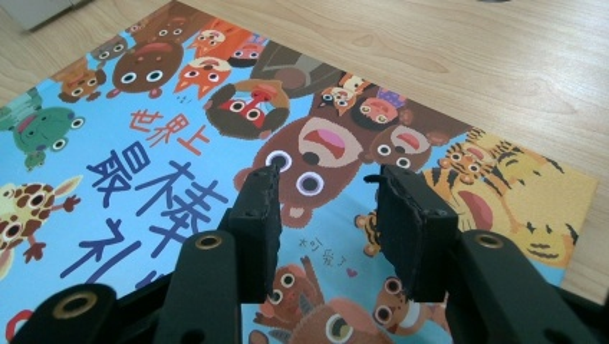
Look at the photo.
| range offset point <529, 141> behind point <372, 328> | 5.7 cm |
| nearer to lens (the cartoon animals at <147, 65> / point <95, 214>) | Point <95, 214> |
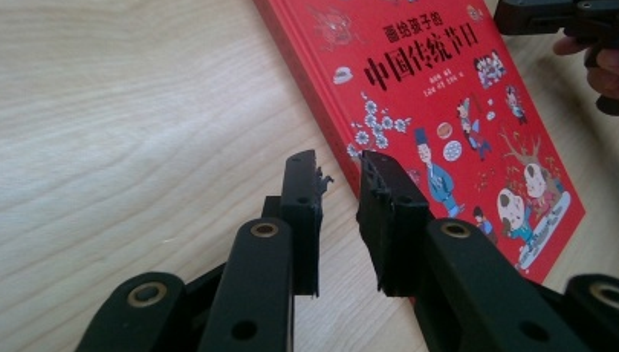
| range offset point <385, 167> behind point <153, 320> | 4.4 cm |
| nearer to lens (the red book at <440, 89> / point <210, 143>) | Point <210, 143> |
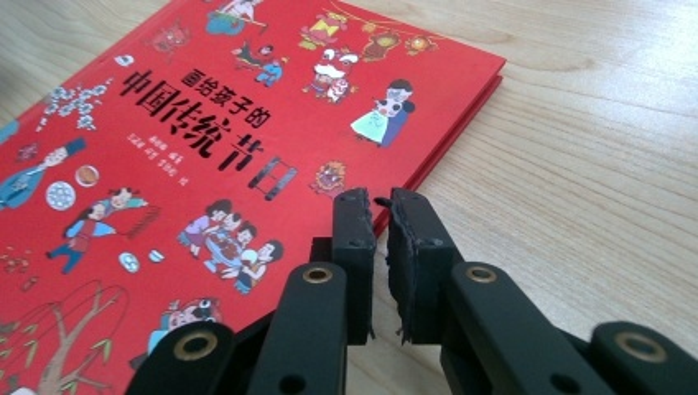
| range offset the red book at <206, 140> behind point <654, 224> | 4.6 cm |
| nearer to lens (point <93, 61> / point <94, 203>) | Point <94, 203> |
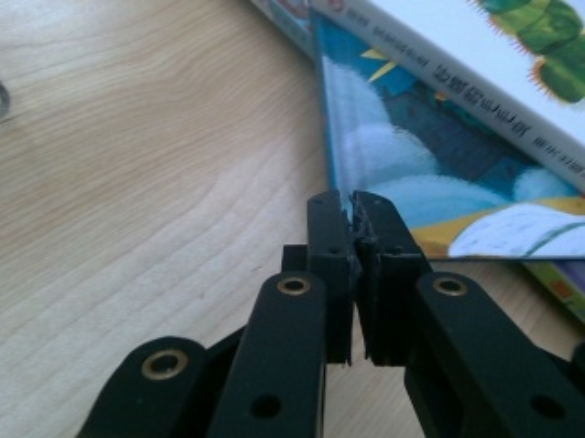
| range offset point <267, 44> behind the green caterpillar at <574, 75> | 3.7 cm |
